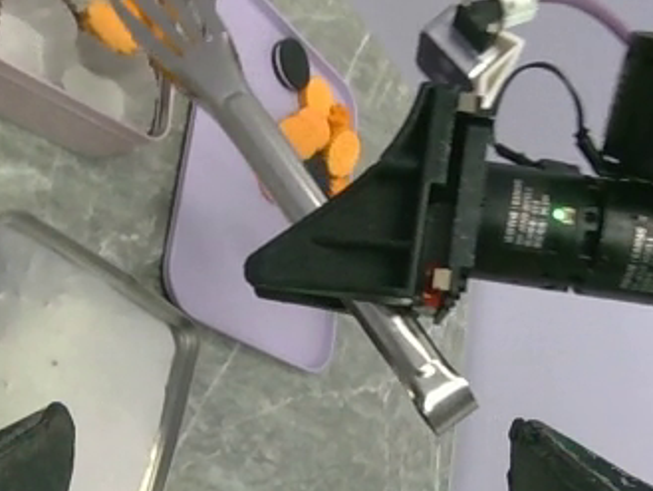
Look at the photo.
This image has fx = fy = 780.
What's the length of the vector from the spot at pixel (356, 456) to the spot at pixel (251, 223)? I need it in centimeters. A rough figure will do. 27 centimetres
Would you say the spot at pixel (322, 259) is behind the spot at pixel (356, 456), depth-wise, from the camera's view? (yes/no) no
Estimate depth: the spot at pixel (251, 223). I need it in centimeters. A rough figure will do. 67 centimetres
